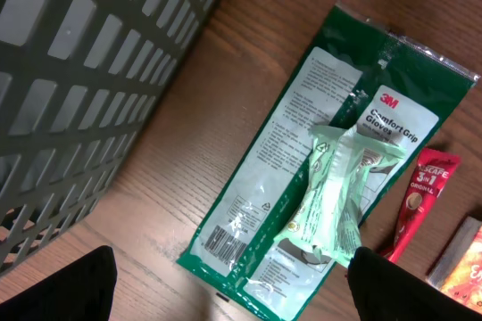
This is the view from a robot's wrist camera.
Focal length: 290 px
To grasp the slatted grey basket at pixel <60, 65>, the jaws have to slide left.
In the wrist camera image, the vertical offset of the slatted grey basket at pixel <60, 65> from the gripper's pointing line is 6 centimeters up.
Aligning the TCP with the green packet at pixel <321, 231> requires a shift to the right.
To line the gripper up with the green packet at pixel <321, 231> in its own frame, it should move 8 centimeters right and 9 centimeters down.
